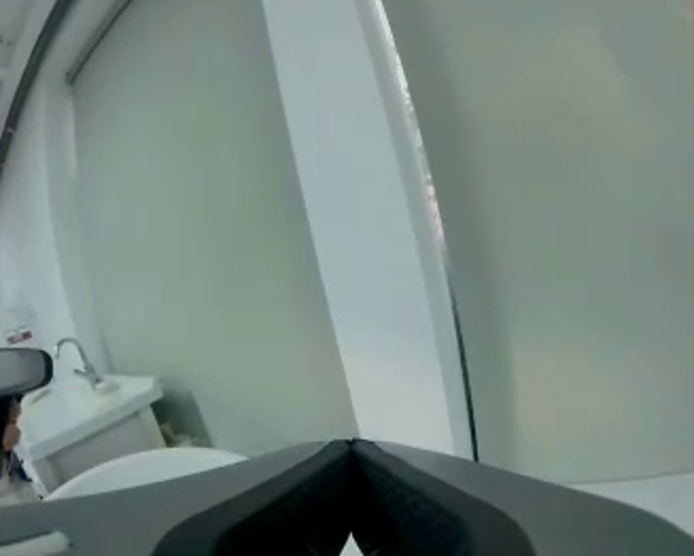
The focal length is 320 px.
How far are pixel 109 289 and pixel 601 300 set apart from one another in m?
1.922

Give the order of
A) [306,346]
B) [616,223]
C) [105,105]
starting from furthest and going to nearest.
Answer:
1. [105,105]
2. [306,346]
3. [616,223]

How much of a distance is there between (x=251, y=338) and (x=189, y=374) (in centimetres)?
42.1

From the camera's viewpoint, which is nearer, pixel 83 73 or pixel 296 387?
pixel 296 387

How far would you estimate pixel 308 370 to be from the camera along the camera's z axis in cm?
91.4

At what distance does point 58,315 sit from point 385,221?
1.851 metres

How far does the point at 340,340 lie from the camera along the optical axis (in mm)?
657

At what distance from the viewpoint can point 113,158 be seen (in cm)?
124.0

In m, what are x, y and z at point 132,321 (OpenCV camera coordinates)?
(-1.001, 0.202, 1.336)

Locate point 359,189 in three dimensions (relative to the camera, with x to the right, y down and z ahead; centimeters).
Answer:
(2.4, -16.5, 58.6)

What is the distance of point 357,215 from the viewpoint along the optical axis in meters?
0.596

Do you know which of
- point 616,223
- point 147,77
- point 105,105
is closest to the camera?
point 616,223

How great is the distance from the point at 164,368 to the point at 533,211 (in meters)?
1.457

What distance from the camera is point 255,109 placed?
2.792ft

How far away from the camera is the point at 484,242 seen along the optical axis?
2.163ft

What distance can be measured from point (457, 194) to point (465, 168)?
0.059 m

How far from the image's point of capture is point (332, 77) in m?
0.572

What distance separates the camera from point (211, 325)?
3.514ft

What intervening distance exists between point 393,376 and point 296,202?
510mm

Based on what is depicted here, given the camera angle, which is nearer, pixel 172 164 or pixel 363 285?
pixel 363 285

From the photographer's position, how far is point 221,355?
1.072 meters

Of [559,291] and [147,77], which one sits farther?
[147,77]

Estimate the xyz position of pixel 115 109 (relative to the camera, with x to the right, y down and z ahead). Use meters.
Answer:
(-1.069, -0.778, 1.199)
